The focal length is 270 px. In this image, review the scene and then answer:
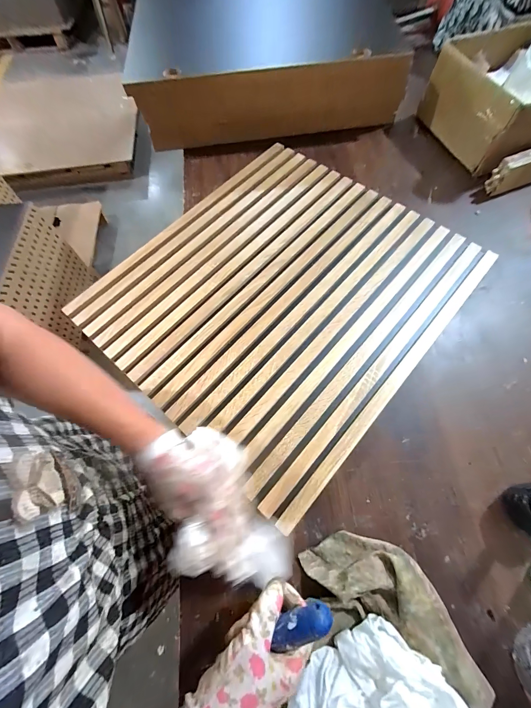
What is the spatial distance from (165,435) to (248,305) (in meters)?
0.25

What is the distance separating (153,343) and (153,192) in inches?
69.33

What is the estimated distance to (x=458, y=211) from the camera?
53.9cm

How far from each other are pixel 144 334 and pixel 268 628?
409 millimetres

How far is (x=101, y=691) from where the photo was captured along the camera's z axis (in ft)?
0.58

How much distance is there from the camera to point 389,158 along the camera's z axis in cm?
61.9

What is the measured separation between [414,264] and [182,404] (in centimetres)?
44.5

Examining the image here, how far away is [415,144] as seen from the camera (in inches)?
24.47

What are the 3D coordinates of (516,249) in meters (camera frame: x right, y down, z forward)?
(0.450, -0.186, 0.506)

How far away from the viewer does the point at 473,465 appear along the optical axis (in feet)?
1.20

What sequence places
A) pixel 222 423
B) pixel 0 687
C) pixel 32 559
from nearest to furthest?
pixel 0 687
pixel 32 559
pixel 222 423

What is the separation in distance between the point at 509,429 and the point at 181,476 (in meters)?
0.44

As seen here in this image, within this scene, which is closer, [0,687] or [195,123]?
[0,687]

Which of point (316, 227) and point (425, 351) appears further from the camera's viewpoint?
point (316, 227)

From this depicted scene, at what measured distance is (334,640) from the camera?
0.29 m

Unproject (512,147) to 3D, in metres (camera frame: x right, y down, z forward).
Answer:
(0.449, -0.374, 0.523)

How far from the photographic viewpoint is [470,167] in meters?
0.57

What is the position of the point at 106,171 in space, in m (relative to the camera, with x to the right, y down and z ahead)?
(-0.968, -1.102, 1.726)

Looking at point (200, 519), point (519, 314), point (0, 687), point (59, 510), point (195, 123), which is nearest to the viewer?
point (0, 687)

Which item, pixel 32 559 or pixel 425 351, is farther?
pixel 425 351

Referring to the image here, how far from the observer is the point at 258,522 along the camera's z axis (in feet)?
1.08

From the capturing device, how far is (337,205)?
21.28 inches

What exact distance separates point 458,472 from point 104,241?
6.646ft
